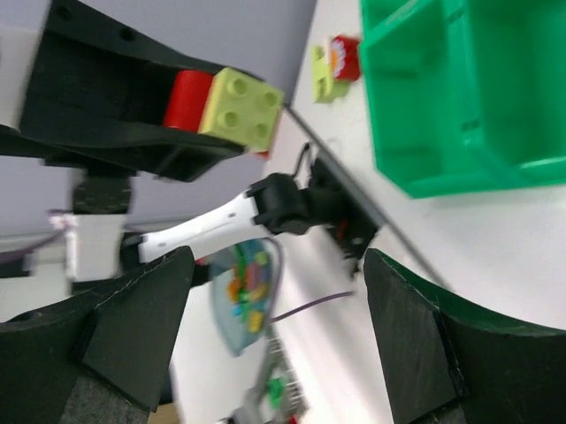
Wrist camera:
For my lab report, what is the width of the yellow-green lego at (242, 108)? Roughly is fine. Tell me briefly.
=> The yellow-green lego at (242, 108) has a width of 0.04 m.
Between the yellow-green lego at (242, 108) and the bright green plastic compartment tray at (464, 75), what's closest to the camera? Use a full sentence.
=> For the yellow-green lego at (242, 108) versus the bright green plastic compartment tray at (464, 75), closer to the camera is the yellow-green lego.
The red lego at (191, 86) length? Roughly is fine. Use a full sentence.
=> The object referred to as the red lego at (191, 86) is roughly 0.03 m long.
